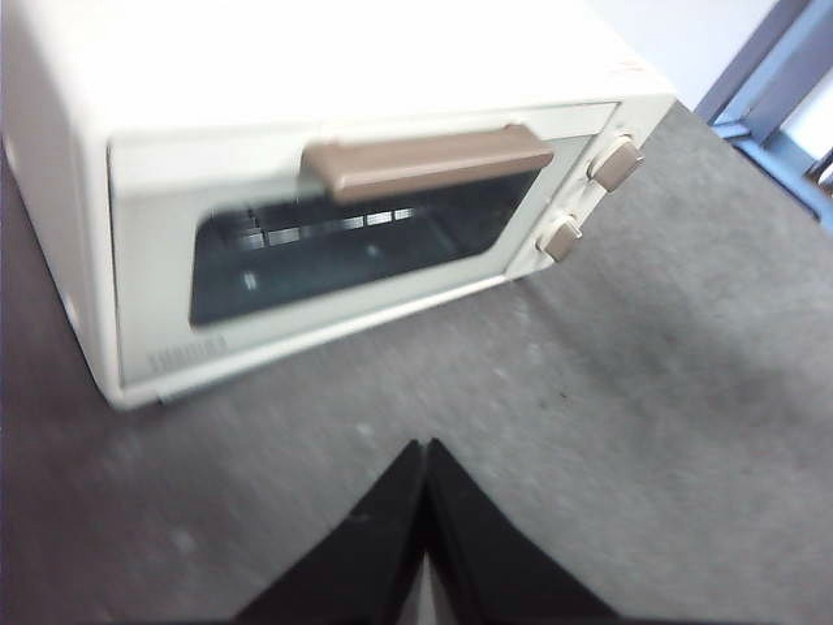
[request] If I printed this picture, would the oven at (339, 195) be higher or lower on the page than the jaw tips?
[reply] higher
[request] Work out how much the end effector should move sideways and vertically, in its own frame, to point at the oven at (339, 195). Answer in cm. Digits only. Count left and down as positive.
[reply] (3.7, -3.1)
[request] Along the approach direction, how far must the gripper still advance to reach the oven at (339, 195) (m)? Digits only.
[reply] 0.141
